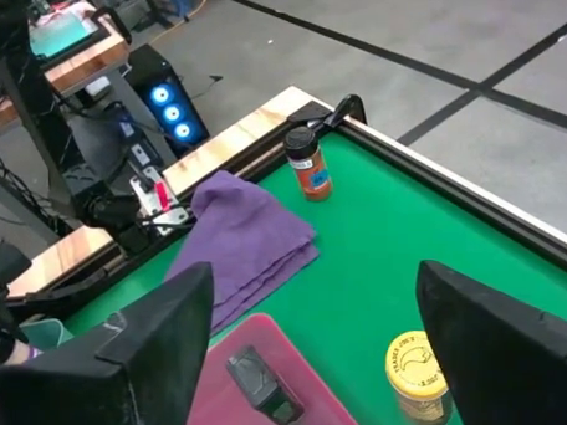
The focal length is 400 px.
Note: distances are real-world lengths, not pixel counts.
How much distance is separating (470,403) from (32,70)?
0.531 metres

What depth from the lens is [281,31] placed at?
3.127 m

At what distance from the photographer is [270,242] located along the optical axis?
55.0cm

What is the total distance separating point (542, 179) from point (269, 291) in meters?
1.421

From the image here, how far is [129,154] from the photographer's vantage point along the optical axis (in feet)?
6.664

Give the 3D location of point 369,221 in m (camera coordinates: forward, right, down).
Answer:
(0.541, 0.115, 0.012)

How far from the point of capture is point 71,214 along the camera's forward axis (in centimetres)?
52.7

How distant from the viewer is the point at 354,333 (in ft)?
1.469

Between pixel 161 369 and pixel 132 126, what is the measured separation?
2.313 metres

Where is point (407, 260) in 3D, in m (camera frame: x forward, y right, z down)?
(0.485, 0.148, 0.057)

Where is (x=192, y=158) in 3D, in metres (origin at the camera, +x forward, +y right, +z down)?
(0.776, -0.174, -0.103)

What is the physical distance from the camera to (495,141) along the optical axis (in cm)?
170.8

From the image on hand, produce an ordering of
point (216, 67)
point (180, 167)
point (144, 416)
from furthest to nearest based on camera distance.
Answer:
1. point (216, 67)
2. point (180, 167)
3. point (144, 416)

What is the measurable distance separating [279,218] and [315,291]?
4.93 inches

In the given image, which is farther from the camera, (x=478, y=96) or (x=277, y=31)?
(x=277, y=31)

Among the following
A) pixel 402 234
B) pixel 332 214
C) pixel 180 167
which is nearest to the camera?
pixel 402 234

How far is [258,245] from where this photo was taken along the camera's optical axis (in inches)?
21.85

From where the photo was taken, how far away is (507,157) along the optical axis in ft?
5.333

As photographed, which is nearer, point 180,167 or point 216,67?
point 180,167

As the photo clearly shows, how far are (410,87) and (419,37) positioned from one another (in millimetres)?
513

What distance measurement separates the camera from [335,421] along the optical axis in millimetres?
393

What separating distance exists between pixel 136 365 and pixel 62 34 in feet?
5.966

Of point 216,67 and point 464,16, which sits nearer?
point 464,16
